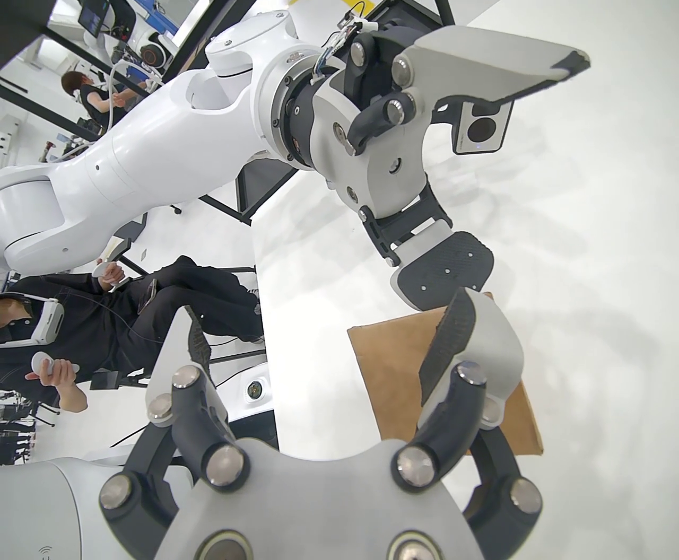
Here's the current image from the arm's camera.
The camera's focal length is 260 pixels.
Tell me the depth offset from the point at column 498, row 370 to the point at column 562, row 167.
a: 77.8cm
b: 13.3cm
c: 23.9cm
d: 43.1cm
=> b: 13.3cm
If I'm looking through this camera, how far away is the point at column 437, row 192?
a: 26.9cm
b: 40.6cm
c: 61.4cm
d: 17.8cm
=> a: 26.9cm
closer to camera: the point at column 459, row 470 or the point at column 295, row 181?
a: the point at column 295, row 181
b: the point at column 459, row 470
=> b: the point at column 459, row 470
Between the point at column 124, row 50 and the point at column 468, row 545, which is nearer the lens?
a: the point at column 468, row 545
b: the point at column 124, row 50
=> a: the point at column 468, row 545
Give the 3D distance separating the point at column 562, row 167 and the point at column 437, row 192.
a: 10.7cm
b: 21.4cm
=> a: 10.7cm
